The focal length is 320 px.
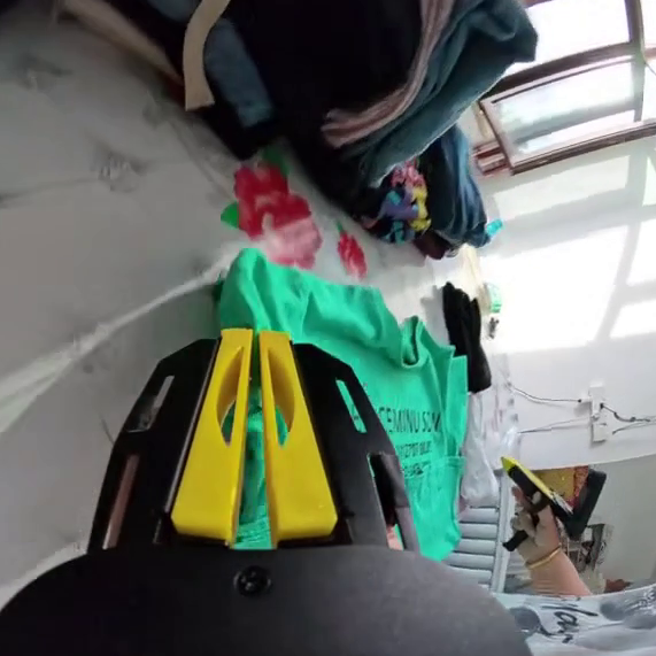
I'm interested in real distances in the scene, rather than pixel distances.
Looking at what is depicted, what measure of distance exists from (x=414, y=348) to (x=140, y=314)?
19.99 inches

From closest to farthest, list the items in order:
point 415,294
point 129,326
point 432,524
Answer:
1. point 129,326
2. point 432,524
3. point 415,294

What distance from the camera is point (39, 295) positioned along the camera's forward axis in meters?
0.149

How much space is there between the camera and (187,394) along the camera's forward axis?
3.32 inches

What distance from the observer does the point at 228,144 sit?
32.1cm

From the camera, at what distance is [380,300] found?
1.593 ft

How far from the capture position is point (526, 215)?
2.079 meters

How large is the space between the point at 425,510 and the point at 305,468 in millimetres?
624

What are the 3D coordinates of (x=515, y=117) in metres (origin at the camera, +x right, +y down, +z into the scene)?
(1.434, -1.483, 1.891)

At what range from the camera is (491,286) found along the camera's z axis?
2117 millimetres

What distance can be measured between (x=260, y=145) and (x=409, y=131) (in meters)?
0.179

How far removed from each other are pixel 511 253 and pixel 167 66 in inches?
95.75

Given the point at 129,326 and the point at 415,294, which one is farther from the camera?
the point at 415,294

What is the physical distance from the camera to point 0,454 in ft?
0.365

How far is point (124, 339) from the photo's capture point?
0.647 ft

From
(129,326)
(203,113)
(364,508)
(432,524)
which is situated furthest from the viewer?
(432,524)

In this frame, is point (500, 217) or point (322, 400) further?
point (500, 217)

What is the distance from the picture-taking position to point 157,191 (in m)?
0.240

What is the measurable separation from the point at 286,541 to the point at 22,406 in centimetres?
18.4

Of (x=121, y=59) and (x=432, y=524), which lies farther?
(x=432, y=524)

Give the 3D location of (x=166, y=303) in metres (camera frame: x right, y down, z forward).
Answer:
(-0.126, -0.020, 0.232)

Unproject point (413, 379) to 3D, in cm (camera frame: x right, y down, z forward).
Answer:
(16.4, 9.6, 61.0)

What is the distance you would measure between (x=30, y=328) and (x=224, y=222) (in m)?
0.208
